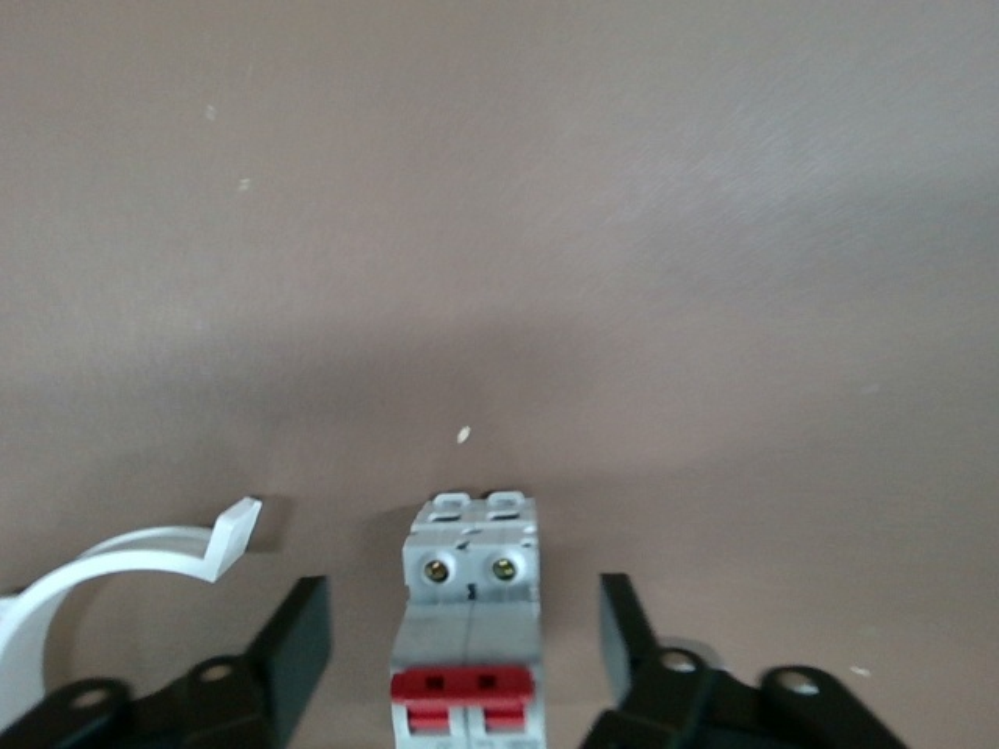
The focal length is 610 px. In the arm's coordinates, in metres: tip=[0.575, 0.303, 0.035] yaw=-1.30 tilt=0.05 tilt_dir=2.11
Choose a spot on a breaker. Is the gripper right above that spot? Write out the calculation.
Breaker: at (469, 581)
Spot straight below the gripper: (463, 596)
Gap right in the image ≈ 0.002 m
Gap up in the image ≈ 0.006 m
Image right, in the arm's axes = (cos(yaw), sin(yaw)) = (cos(-1.30), sin(-1.30)) = (0.267, -0.964)
Image up, in the arm's axes = (-sin(yaw), cos(yaw)) = (0.964, 0.267)
Move = gap right × image right + gap up × image up = 0.002 × (0.267, -0.964) + 0.006 × (0.964, 0.267) = (0.006, 0.000) m
New position = tip + move = (0.575, 0.303) + (0.006, 0.000) = (0.581, 0.303) m
Length of the move = √(0.006² + 0.000²) = 0.006 m
Lined up (within 0.02 m)? 0.006 < 0.02, so yes
